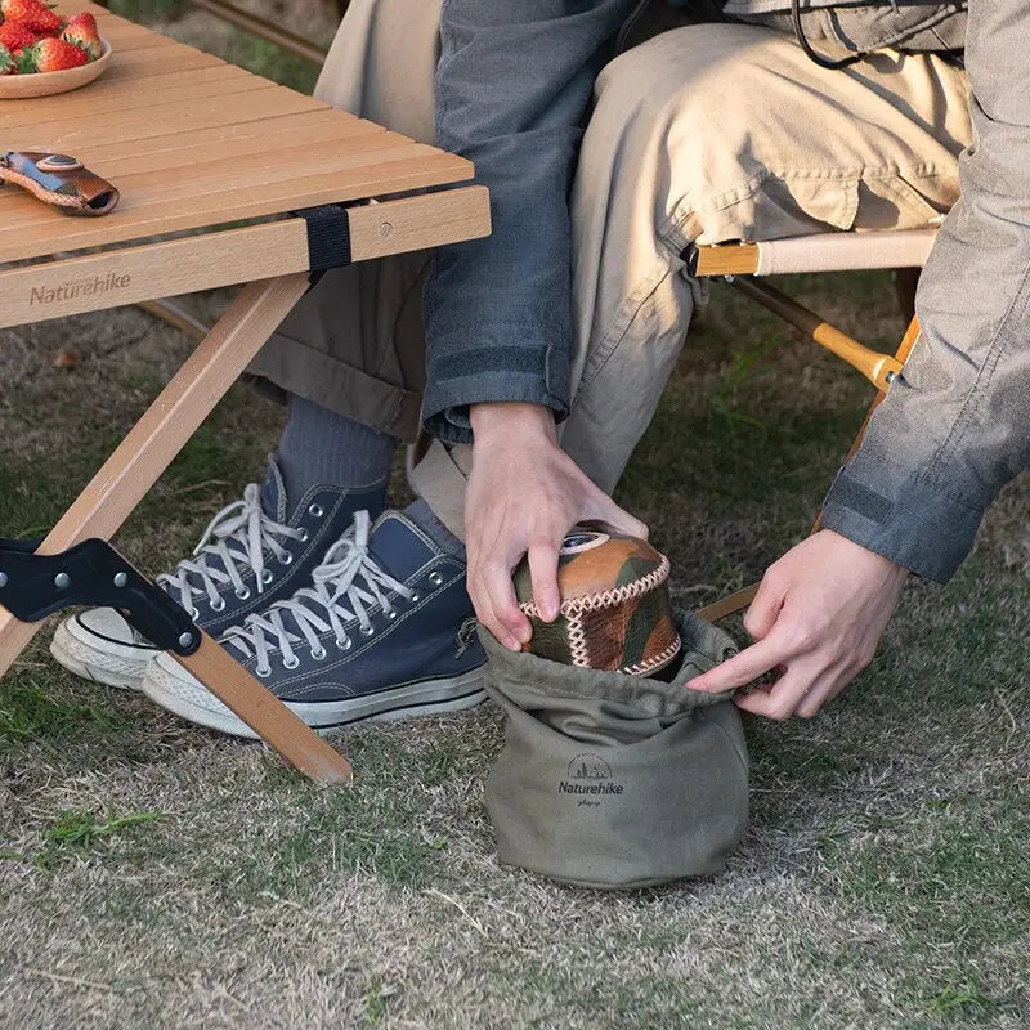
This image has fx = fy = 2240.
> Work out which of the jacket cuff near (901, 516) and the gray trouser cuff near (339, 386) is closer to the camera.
the jacket cuff
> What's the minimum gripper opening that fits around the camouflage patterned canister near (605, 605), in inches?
4.7 inches
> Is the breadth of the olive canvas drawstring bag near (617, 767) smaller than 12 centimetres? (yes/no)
no
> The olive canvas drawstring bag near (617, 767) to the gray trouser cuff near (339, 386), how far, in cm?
45.9 centimetres
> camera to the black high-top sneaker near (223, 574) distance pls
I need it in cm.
176.7 centimetres
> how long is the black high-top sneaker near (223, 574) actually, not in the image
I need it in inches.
11.5 inches
